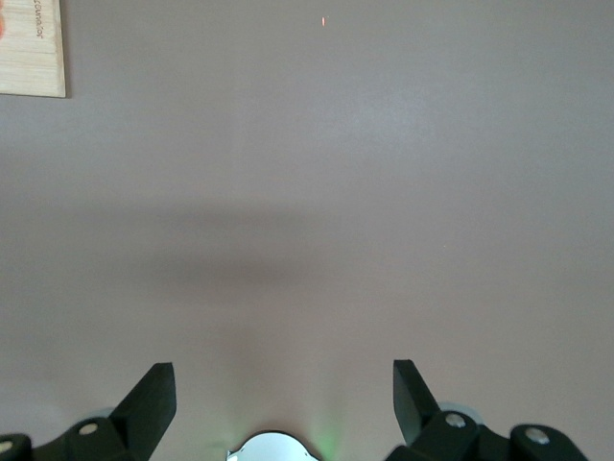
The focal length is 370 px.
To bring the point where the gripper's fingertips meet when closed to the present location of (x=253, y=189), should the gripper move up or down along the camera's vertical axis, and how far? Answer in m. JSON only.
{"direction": "up", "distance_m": 0.131}

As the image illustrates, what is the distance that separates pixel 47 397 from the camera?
2.383 feet

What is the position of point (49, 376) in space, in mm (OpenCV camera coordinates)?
(-507, 280, 716)

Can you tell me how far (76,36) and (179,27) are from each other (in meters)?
0.167

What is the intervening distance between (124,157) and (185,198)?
0.401ft

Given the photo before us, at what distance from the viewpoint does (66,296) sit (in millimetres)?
679

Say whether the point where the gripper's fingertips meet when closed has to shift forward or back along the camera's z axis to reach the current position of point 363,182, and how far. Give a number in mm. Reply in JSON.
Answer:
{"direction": "forward", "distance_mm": 452}

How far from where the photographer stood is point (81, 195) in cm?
63.7

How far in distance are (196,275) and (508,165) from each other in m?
0.561

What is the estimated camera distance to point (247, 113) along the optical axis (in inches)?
23.55

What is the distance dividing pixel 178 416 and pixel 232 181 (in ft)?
1.563

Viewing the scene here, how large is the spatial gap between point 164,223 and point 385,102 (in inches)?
16.57

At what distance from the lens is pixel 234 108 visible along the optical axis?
597 millimetres

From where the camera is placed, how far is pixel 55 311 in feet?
2.251

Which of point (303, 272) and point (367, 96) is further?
point (303, 272)

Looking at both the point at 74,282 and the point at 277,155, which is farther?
the point at 74,282

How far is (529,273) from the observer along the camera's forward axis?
25.07 inches

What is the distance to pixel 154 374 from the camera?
0.450 feet

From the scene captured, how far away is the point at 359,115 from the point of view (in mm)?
593

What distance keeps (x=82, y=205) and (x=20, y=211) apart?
115 mm

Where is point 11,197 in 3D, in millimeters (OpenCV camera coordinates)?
(-521, -60, 642)

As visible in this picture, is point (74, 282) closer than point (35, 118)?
No

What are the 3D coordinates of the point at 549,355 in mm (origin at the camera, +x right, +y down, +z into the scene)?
(436, 225, 668)

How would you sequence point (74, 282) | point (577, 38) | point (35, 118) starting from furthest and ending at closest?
1. point (74, 282)
2. point (35, 118)
3. point (577, 38)

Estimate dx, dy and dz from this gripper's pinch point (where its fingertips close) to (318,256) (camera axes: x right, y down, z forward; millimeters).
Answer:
(27, -17, 482)

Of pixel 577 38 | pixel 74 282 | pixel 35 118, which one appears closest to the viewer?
pixel 577 38

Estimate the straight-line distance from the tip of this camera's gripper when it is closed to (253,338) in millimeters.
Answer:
544
